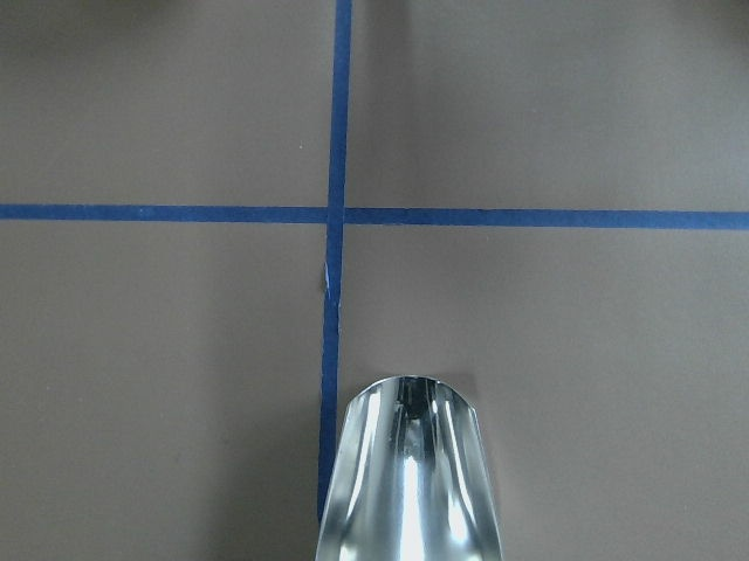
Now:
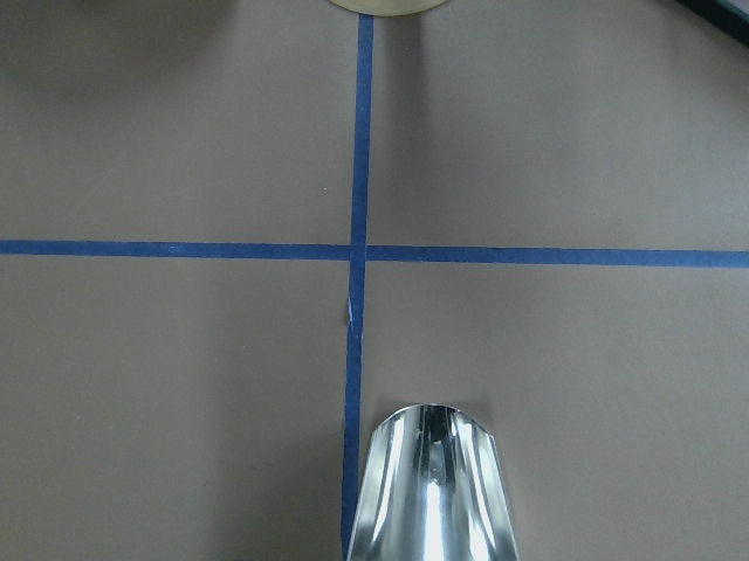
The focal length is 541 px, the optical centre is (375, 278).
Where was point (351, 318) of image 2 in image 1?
[328, 285]
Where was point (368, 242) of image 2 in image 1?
[346, 204]
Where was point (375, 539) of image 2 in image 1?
[349, 516]
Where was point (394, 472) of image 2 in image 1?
[371, 446]
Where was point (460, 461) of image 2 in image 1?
[441, 435]
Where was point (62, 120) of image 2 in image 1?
[26, 77]
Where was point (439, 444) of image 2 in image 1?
[419, 418]
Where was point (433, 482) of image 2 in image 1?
[411, 456]
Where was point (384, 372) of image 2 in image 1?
[362, 342]
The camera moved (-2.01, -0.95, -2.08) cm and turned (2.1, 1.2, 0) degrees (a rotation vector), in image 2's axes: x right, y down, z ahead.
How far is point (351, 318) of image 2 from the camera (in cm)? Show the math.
Same point in image 1: (328, 285)
Lens distortion: small
With the camera's turn undone = (328, 285) rotated by (-2.1, -1.2, 0) degrees = (316, 305)
Parallax in x = 316 − 351 = -35 px
Pixels from centre = 316 − 375 = -59 px
Depth = (focal length × move right − pixels from centre × move ahead) ÷ parallax = (541 × (-2.01) − (-59) × (-2.08)) ÷ (-35) = (-1087.41 − 122.72) ÷ (-35) = -1210.13 ÷ (-35) = 34.6 cm
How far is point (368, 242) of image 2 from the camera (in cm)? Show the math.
Same point in image 1: (346, 204)
Lens distortion: small
With the camera's turn undone = (346, 204) rotated by (-2.1, -1.2, 0) degrees = (335, 224)
Parallax in x = 335 − 368 = -33 px
Pixels from centre = 335 − 375 = -40 px
Depth = (focal length × move right − pixels from centre × move ahead) ÷ parallax = (541 × (-2.01) − (-40) × (-2.08)) ÷ (-33) = (-1087.41 − 83.2) ÷ (-33) = -1170.61 ÷ (-33) = 35.5 cm
